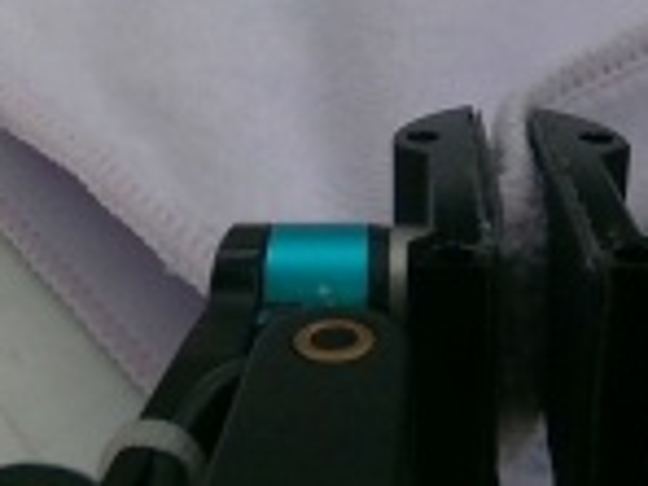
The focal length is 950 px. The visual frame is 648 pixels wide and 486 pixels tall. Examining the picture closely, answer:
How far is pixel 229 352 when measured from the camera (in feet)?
0.259

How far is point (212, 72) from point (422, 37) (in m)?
0.043

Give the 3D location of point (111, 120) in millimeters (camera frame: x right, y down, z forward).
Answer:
(-35, -21, 161)

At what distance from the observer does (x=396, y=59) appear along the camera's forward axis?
7.18 inches

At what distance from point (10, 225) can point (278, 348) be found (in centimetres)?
10.1

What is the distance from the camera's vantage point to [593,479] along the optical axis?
0.081 metres

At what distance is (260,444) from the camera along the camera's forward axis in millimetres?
63

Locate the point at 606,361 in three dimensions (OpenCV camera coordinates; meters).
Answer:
(0.023, 0.010, 0.078)

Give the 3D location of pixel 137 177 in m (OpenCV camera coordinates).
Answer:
(-0.027, -0.010, 0.142)

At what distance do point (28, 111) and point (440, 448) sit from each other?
0.310ft

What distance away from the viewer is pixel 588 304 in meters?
0.079

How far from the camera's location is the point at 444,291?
0.080 meters

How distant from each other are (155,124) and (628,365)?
10.6 cm

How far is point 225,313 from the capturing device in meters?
0.083

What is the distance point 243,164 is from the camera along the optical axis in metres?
0.161

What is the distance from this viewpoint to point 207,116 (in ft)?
0.548
